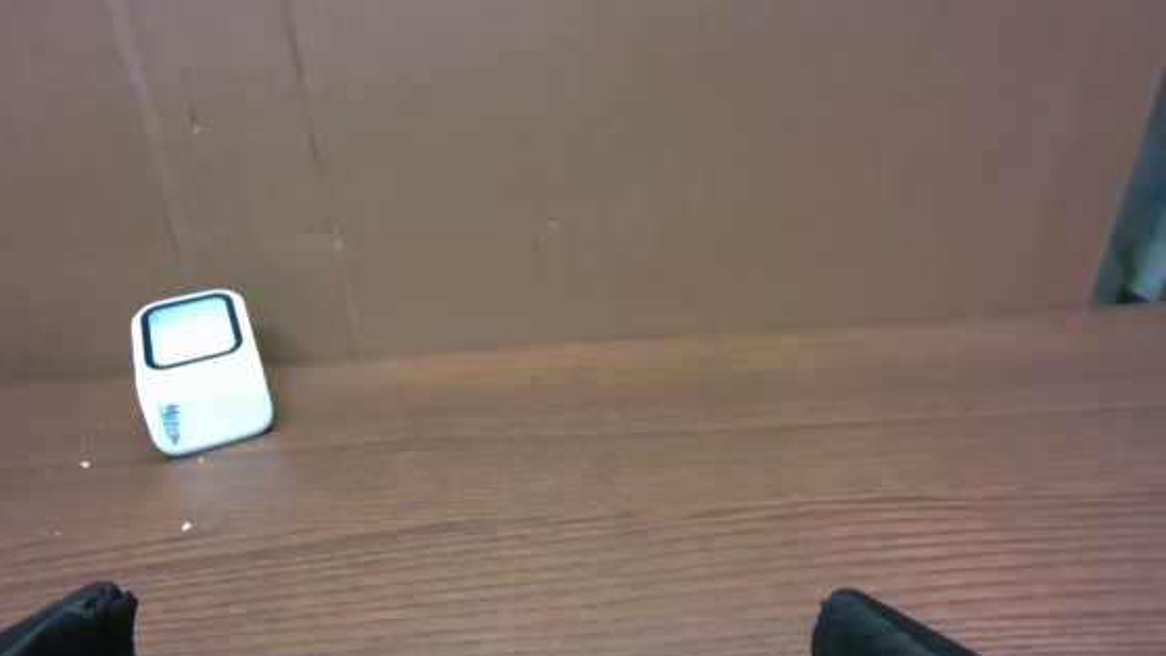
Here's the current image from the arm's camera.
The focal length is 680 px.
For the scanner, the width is 8.9 cm.
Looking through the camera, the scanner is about 50.0 cm away.
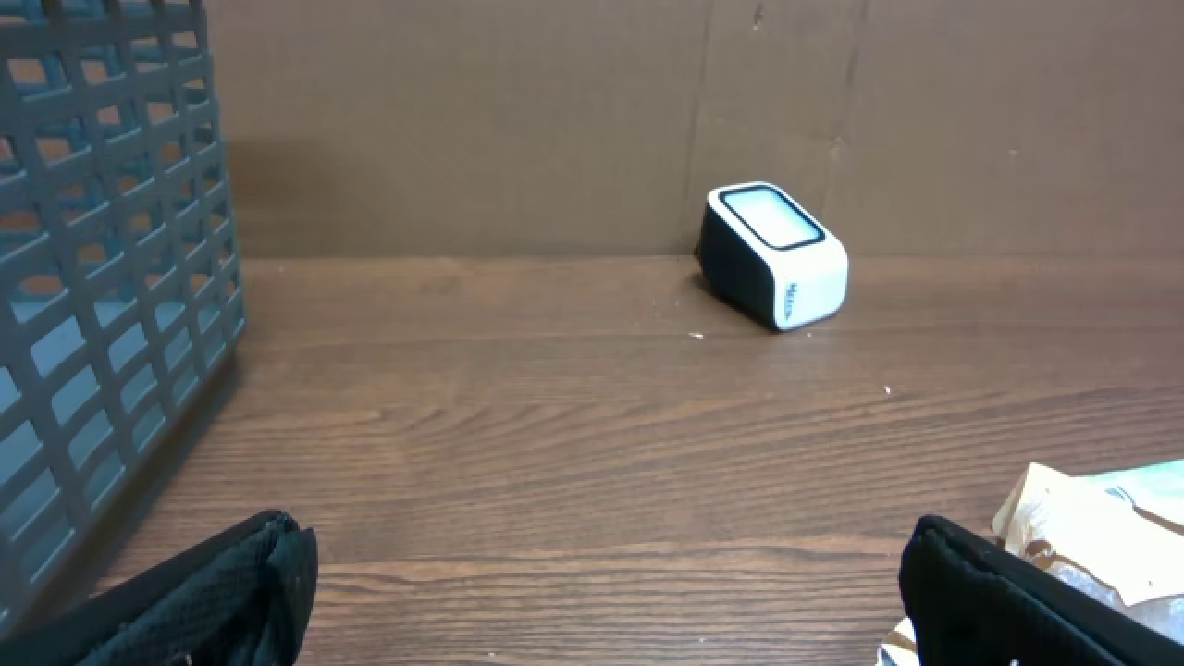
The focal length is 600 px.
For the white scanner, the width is 14.3 cm.
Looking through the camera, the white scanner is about 47.5 cm away.
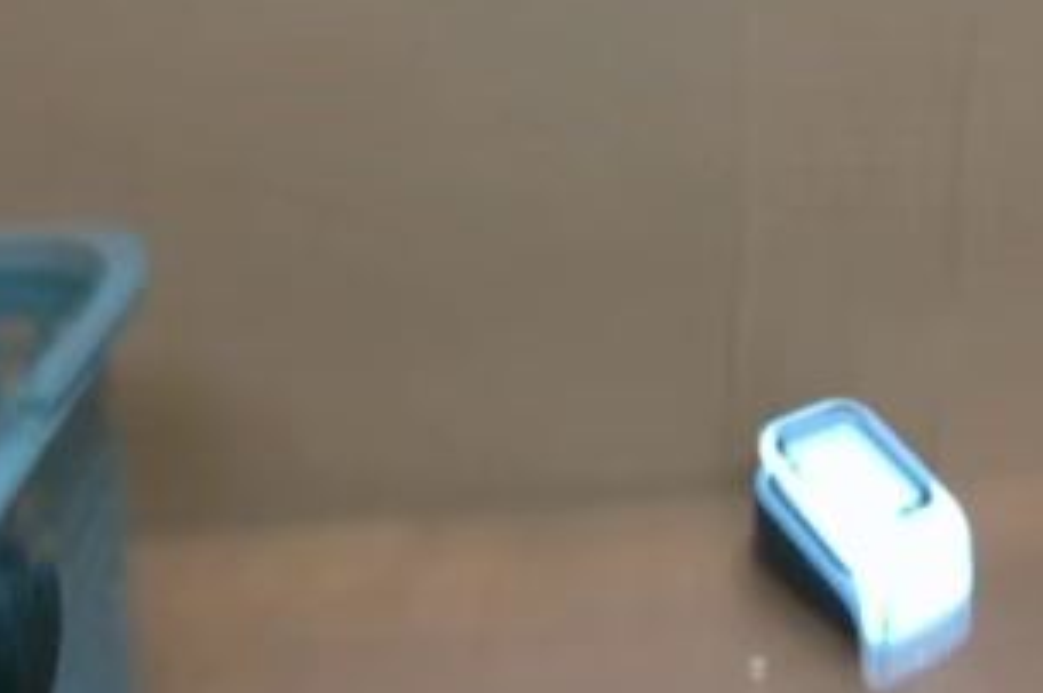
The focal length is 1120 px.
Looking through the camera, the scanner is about 62.7 cm away.
